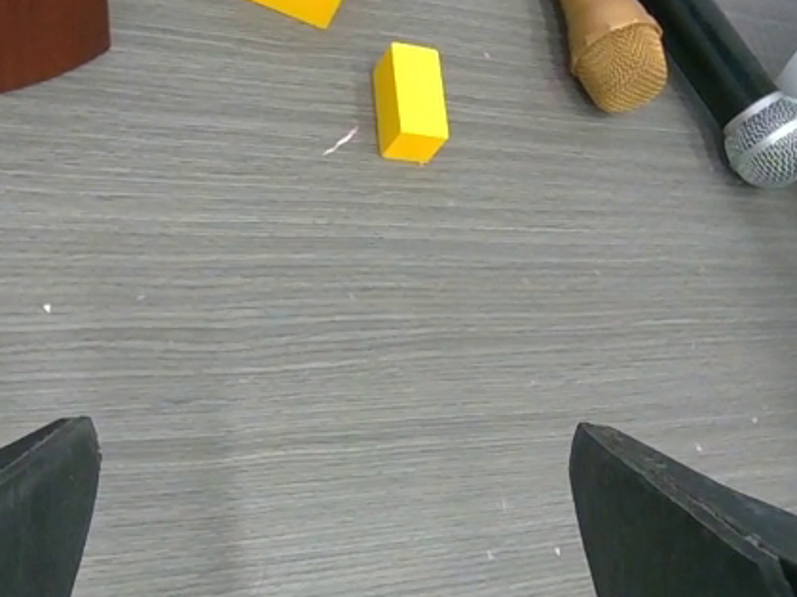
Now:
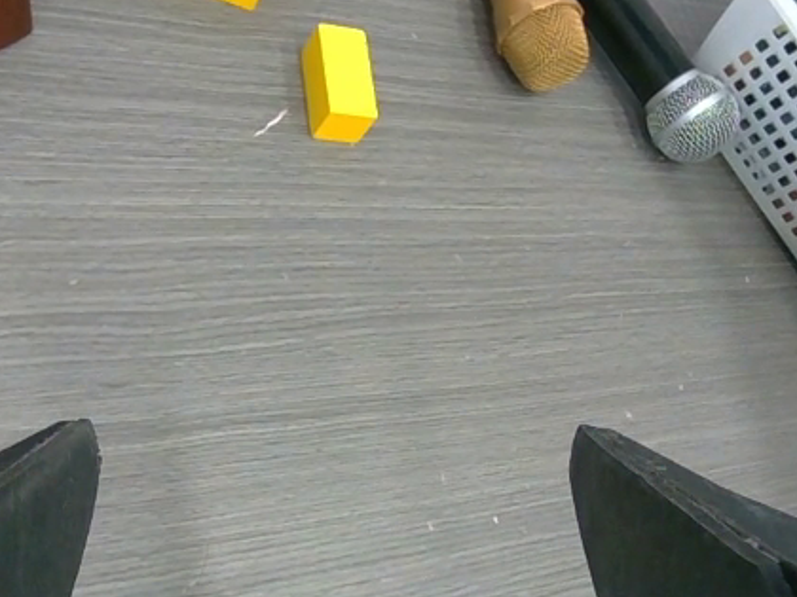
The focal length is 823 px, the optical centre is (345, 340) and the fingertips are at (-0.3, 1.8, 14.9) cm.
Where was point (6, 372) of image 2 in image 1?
[73, 385]
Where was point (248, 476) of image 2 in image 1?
[308, 497]
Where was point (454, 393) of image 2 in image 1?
[518, 419]
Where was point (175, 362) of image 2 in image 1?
[239, 380]
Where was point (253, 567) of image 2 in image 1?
[309, 589]
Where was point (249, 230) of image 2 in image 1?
[316, 248]
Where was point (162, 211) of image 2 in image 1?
[230, 228]
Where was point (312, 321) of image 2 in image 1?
[376, 342]
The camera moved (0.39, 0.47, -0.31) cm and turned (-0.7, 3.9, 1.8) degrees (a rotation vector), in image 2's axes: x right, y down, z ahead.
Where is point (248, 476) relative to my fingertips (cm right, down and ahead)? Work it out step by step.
Match in image 1: (308, 497)
Lens distortion: small
Corrected for the turn = (308, 497) rotated by (0.7, -3.9, -1.8) degrees = (257, 489)
Disparity in y = 489 - 476 = 13 px
Pixels from centre = 489 - 340 = 149 px
Depth = (focal length * move down - pixels from centre * move ahead) / disparity = (823 * 0.47 - 149 * (-0.31)) / 13 = (386.81 - (-46.19)) / 13 = 433 / 13 = 33.3 cm
Right of the camera = (x - centre x) * depth / focal length = (248 - 345) * 33.3 / 823 = -3.9 cm
Down from the camera = (y - centre y) * depth / focal length = (476 - 340) * 33.3 / 823 = 5.5 cm
Offset = (right, down, depth) - fingertips = (-3.9, 5.5, 33.3) - (-0.3, 1.8, 14.9) = (-3.6, 3.7, 18.4) cm
If I closed now, would that point be between the fingertips? no
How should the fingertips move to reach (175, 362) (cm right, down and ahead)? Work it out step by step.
Match in image 1: (239, 380)
Lens distortion: small, but the parallax is too slight for a reliable depth
Estimated depth ≈ 33.8 cm
Right of the camera = (x - centre x) * depth / focal length = (175 - 345) * 33.8 / 823 = -7.0 cm
Down from the camera = (y - centre y) * depth / focal length = (362 - 340) * 33.8 / 823 = 0.9 cm
Offset = (right, down, depth) - fingertips = (-7.0, 0.9, 33.8) - (-0.3, 1.8, 14.9) = (-6.7, -0.9, 18.9) cm
If I closed now, would that point be between the fingertips? no
